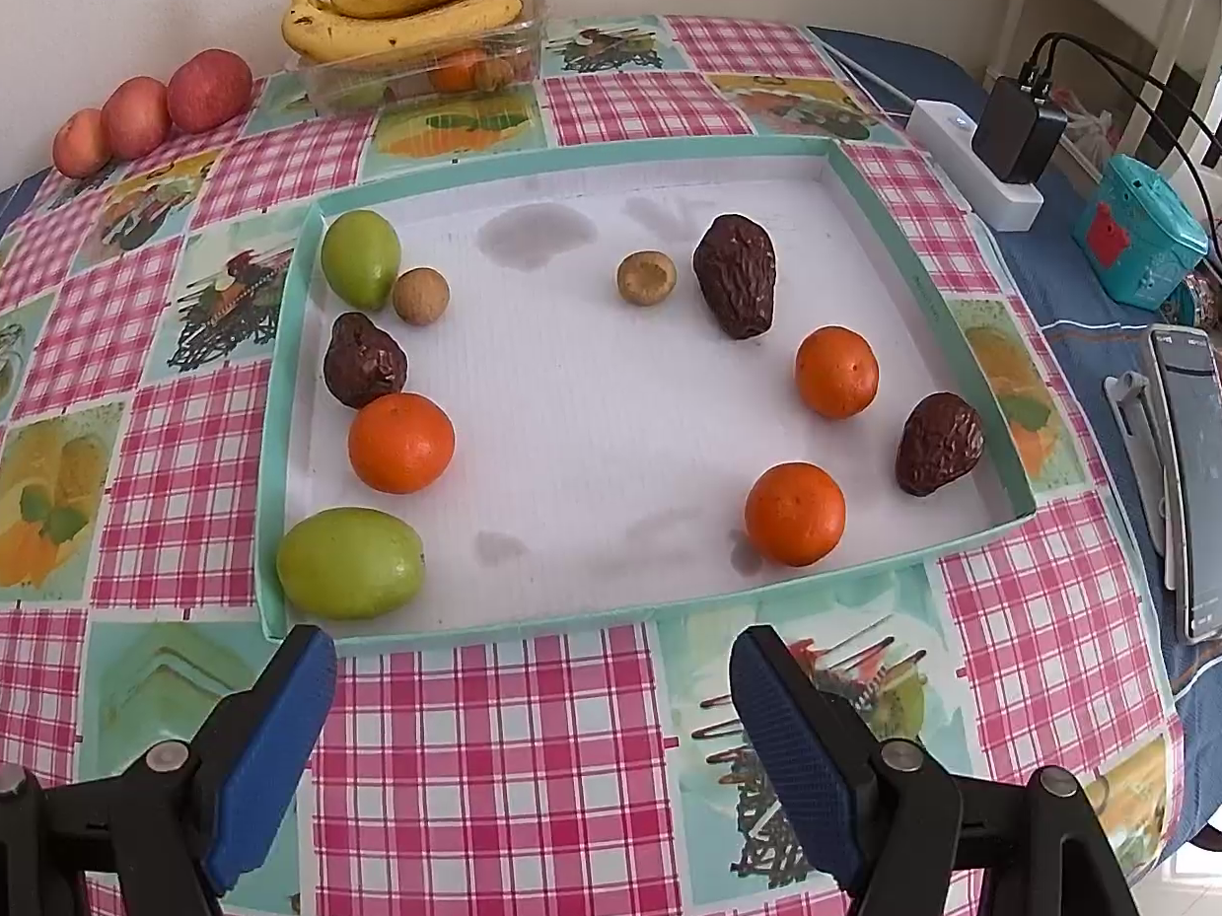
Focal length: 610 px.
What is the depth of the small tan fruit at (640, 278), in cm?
26.0
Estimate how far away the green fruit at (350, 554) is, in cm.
20.3
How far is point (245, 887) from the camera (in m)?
0.16
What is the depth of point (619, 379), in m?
0.24
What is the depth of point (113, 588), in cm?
22.5
